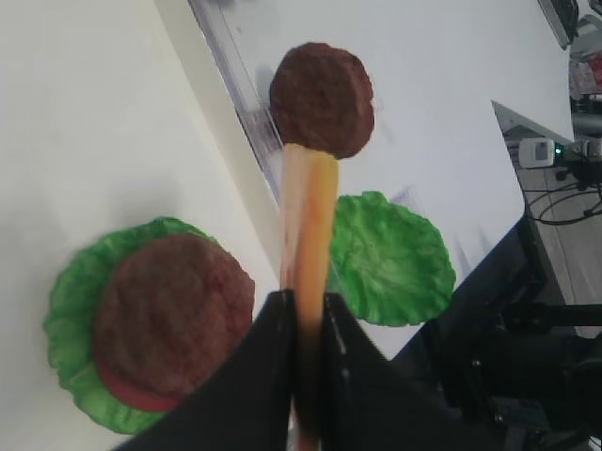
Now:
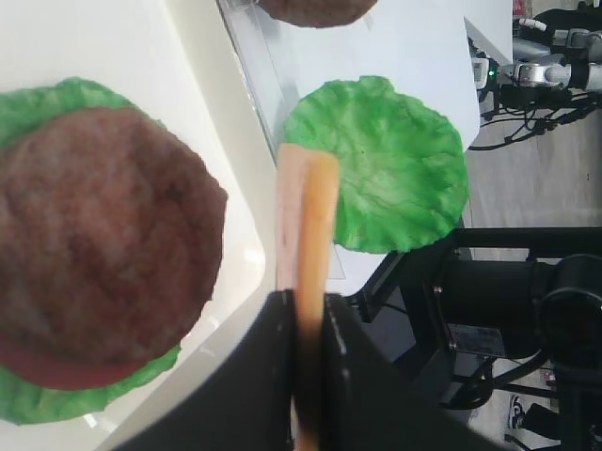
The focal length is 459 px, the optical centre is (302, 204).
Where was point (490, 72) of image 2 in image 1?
[557, 150]
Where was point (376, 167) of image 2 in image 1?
[383, 257]
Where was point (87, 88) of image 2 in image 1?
[168, 222]
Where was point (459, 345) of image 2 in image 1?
[505, 417]
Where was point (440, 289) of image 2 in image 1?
[479, 363]
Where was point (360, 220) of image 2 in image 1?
[378, 299]
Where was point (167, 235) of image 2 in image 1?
[211, 311]
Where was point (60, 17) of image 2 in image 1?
[155, 175]
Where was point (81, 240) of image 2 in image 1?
[157, 314]
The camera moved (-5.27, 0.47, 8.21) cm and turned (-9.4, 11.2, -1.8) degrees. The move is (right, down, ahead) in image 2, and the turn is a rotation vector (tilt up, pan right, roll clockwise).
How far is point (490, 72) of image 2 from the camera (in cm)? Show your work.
In image 1: (557, 150)
Lens distortion: small
With the camera's turn undone = (557, 150) rotated by (9.4, -11.2, 1.8) degrees = (458, 86)
Shift in x = 458 - 490 = -32 px
Pixels from centre = 458 - 302 = 156 px
Depth = (focal length · move right - pixels from centre · move ahead) / shift = (459 · (-5.27) - 156 · 8.21) / (-32) = (-2418.93 - 1280.76) / (-32) = -3699.69 / (-32) = 115.6 cm
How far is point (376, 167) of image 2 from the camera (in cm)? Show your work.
In image 1: (383, 257)
Lens distortion: small
With the camera's turn undone = (383, 257) rotated by (9.4, -11.2, 1.8) degrees = (292, 182)
Shift in x = 292 - 376 = -84 px
Pixels from centre = 292 - 302 = -10 px
Depth = (focal length · move right - pixels from centre · move ahead) / shift = (459 · (-5.27) - (-10) · 8.21) / (-84) = (-2418.93 - (-82.1)) / (-84) = -2336.83 / (-84) = 27.8 cm
